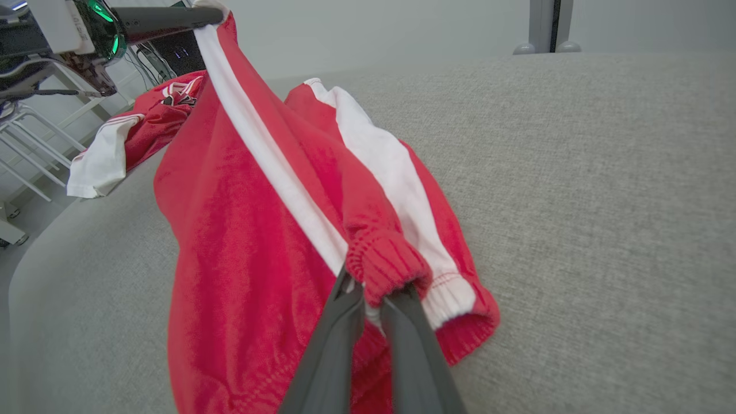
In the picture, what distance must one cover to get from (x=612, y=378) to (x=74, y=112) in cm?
317.8

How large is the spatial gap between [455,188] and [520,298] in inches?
2.56

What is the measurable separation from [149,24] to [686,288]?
0.34 m

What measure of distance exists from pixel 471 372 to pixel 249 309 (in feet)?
0.33

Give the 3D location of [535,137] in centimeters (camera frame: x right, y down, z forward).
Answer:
(9.7, -3.9, 16.3)

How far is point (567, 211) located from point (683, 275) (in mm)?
44

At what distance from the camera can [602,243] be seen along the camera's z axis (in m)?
0.11

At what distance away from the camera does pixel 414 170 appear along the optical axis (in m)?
0.15

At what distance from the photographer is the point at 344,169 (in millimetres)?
144

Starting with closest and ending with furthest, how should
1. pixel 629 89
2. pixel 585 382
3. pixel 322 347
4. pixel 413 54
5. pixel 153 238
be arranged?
pixel 322 347, pixel 585 382, pixel 629 89, pixel 153 238, pixel 413 54

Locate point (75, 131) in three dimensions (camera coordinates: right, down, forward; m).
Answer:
(-2.251, -0.570, 2.105)

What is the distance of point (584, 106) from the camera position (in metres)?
0.17

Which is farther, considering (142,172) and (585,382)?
(142,172)

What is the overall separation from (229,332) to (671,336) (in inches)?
6.65

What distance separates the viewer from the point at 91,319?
197 mm

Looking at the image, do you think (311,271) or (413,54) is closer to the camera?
(311,271)

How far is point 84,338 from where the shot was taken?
0.613ft

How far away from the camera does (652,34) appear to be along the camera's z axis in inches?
15.55

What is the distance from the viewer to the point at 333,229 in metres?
0.12

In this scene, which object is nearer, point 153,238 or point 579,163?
point 579,163

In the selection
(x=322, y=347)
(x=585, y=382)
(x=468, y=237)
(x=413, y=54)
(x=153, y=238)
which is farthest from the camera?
(x=413, y=54)

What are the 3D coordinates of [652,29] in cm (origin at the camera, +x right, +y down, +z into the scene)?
(41.8, -25.8, 39.2)

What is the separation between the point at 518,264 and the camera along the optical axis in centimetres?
11.7
